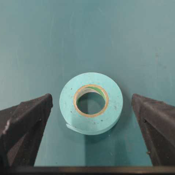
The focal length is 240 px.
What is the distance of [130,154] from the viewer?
0.187 meters

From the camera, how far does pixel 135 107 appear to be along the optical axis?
0.485ft

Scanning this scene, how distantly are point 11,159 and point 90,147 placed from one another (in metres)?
0.085

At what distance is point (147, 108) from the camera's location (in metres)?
0.125

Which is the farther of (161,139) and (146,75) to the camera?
(146,75)

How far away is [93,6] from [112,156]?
15.9cm

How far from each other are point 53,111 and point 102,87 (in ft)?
0.159

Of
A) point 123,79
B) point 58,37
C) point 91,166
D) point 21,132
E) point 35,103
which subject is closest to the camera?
point 21,132

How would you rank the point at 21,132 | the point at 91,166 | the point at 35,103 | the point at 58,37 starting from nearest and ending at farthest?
the point at 21,132, the point at 35,103, the point at 91,166, the point at 58,37

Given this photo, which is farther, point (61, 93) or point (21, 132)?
point (61, 93)

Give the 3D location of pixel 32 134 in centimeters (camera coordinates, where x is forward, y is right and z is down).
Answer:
(12.8, -3.0, 2.6)

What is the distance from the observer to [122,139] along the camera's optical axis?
7.59 inches

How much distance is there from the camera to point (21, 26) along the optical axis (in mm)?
252

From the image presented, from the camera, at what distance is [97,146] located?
19.2 cm

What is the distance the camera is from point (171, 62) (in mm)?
221

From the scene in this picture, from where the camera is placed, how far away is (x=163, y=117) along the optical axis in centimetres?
10.4

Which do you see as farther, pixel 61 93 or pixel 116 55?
pixel 116 55

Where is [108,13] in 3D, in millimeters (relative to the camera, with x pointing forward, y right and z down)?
(251, 22, -77)

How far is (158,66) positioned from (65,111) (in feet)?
0.314

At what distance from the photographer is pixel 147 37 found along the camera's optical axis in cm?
23.5

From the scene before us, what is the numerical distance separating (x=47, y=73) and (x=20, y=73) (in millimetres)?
27

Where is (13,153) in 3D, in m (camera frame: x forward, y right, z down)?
(0.120, -0.038, 0.033)

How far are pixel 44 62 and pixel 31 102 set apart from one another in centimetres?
10.6
